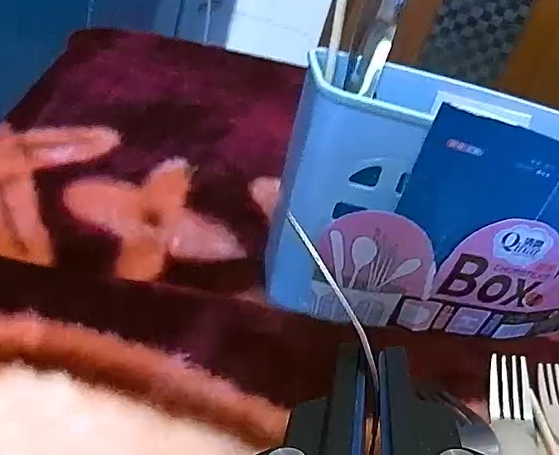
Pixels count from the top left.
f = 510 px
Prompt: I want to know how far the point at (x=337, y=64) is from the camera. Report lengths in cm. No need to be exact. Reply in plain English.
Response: Measured from the camera, the point at (x=337, y=64) is 23 centimeters away.

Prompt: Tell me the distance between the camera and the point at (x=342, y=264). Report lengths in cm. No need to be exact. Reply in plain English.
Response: Relative to the camera, the point at (x=342, y=264) sits at a depth of 22 centimeters.

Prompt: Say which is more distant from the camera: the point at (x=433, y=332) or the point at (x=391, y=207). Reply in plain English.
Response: In this photo, of the point at (x=433, y=332) and the point at (x=391, y=207), the more distant one is the point at (x=433, y=332).

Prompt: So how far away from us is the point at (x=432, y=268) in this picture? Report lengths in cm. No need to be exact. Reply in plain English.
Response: The depth of the point at (x=432, y=268) is 22 centimeters.

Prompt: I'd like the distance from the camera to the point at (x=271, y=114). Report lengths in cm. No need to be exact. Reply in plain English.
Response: The z-distance from the camera to the point at (x=271, y=114) is 40 centimeters.

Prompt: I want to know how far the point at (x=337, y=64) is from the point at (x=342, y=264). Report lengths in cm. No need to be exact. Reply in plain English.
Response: The distance from the point at (x=337, y=64) to the point at (x=342, y=264) is 9 centimeters.

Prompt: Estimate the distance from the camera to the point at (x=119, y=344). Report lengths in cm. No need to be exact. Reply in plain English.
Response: The camera sees the point at (x=119, y=344) at a depth of 20 centimeters.

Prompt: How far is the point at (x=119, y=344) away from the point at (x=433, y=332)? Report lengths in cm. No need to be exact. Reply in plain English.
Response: The Euclidean distance from the point at (x=119, y=344) to the point at (x=433, y=332) measures 15 centimeters.

